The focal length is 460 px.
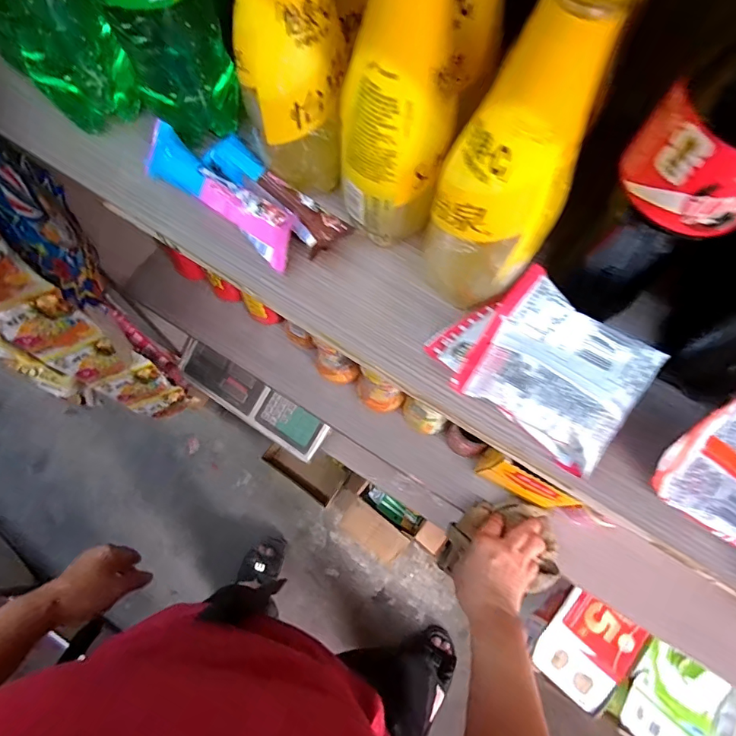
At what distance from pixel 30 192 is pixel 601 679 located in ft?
2.838

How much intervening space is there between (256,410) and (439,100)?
72.3 cm

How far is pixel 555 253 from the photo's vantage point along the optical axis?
0.311m

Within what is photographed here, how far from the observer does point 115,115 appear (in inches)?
14.28

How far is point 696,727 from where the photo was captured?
2.032 ft

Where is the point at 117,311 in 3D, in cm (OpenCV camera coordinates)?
(-38.8, -8.8, 71.5)

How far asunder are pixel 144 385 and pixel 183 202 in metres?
0.446

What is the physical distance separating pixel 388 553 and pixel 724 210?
1.045 metres

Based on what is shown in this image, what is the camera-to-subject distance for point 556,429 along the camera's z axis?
10.52 inches

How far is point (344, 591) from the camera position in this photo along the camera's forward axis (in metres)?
1.189

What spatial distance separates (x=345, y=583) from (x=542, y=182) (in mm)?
1183

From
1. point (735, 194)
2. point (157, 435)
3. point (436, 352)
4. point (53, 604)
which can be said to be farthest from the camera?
point (157, 435)

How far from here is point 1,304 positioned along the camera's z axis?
0.468 m

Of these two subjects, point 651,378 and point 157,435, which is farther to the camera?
point 157,435

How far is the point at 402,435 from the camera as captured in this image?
0.851m

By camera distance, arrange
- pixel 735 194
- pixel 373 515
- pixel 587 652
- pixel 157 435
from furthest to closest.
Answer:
pixel 157 435 → pixel 373 515 → pixel 587 652 → pixel 735 194

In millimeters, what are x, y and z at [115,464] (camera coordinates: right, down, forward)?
(-696, 267, 1273)

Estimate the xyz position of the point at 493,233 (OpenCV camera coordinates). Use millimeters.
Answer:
(64, -69, 235)

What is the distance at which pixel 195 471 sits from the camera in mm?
1278

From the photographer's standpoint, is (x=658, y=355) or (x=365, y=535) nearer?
(x=658, y=355)

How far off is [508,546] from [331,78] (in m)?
0.470

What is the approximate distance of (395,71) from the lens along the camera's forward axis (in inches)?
8.41

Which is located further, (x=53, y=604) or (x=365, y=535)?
(x=365, y=535)
